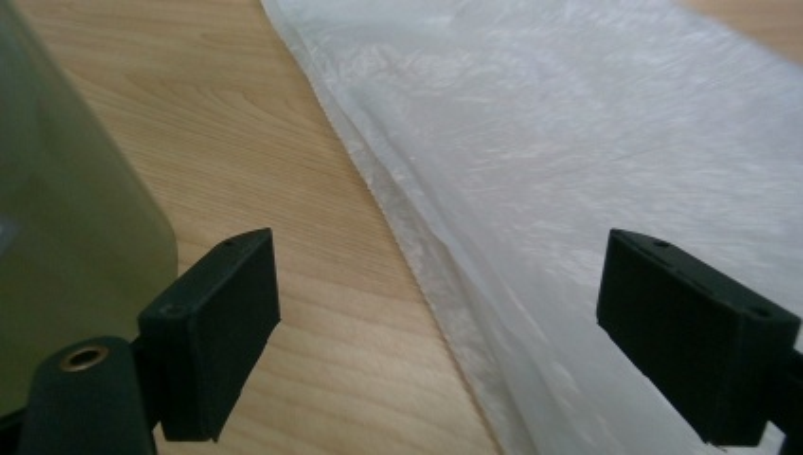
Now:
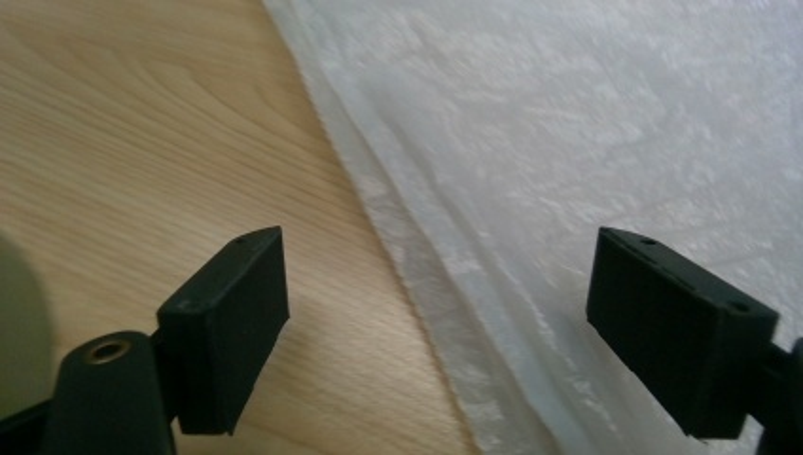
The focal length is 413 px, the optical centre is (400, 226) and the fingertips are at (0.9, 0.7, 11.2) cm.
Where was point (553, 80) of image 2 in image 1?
[472, 80]
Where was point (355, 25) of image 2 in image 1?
[345, 56]
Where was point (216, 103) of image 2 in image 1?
[260, 110]
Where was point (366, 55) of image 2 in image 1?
[352, 74]
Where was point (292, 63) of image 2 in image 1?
[306, 81]
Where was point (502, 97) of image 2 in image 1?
[439, 93]
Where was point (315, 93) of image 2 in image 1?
[320, 97]
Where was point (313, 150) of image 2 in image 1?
[322, 134]
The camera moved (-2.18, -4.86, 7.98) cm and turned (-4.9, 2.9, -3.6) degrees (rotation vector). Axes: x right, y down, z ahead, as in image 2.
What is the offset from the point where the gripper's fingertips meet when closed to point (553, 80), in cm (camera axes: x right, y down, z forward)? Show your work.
In image 1: (472, 80)
Lens distortion: small
With the camera's turn undone = (472, 80) rotated by (4.9, -2.9, 3.6) degrees = (463, 45)
Parallax in x = 463 − 553 = -90 px
Pixels from centre = 463 − 400 = 63 px
Depth = (focal length × move right − pixels from centre × move ahead) / parallax = (413 × (-2.18) − 63 × 7.98) / (-90) = (-900.34 − 502.74) / (-90) = -1403.08 / (-90) = 15.6 cm
Right of the camera = (x − centre x) × depth / focal length = (553 − 400) × 15.6 / 413 = 5.8 cm
Down from the camera = (y − centre y) × depth / focal length = (80 − 226) × 15.6 / 413 = -5.5 cm
From the fingertips = (right, down, depth) − fingertips = (5.8, -5.5, 15.6) − (0.9, 0.7, 11.2) = (4.9, -6.2, 4.4) cm
Between the fingers? no
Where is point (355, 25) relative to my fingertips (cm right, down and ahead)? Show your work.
In image 1: (345, 56)
Lens distortion: small
With the camera's turn undone = (345, 56) rotated by (4.9, -2.9, 3.6) degrees = (333, 8)
Parallax in x = 333 − 355 = -22 px
Pixels from centre = 333 − 400 = -67 px
Depth = (focal length × move right − pixels from centre × move ahead) / parallax = (413 × (-2.18) − (-67) × 7.98) / (-22) = (-900.34 − (-534.66)) / (-22) = -365.68 / (-22) = 16.6 cm
Right of the camera = (x − centre x) × depth / focal length = (355 − 400) × 16.6 / 413 = -1.8 cm
Down from the camera = (y − centre y) × depth / focal length = (25 − 226) × 16.6 / 413 = -8.1 cm
From the fingertips = (right, down, depth) − fingertips = (-1.8, -8.1, 16.6) − (0.9, 0.7, 11.2) = (-2.7, -8.8, 5.4) cm
Between the fingers? no
